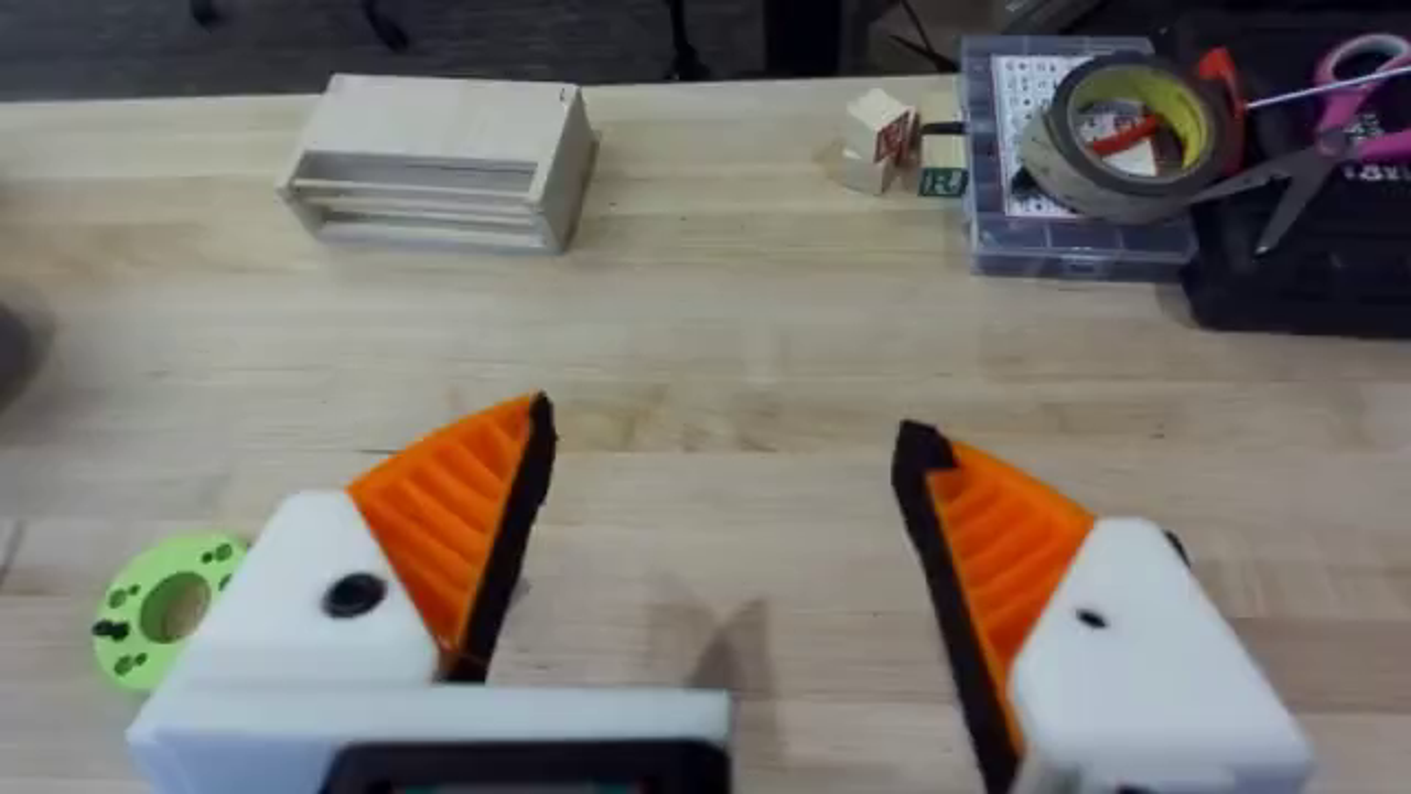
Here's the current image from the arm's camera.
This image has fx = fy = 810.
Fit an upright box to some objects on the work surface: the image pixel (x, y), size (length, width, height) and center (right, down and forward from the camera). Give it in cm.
small wooden block: [876, 124], [3.5, 3.4, 6.0], [11.3, -16.9, 54.2] cm
wooden box: [503, 166], [19.0, 10.8, 5.5], [-17.9, -16.1, 56.4] cm
small wooden block: [854, 170], [6.1, 2.3, 2.8], [10.2, -16.4, 55.7] cm

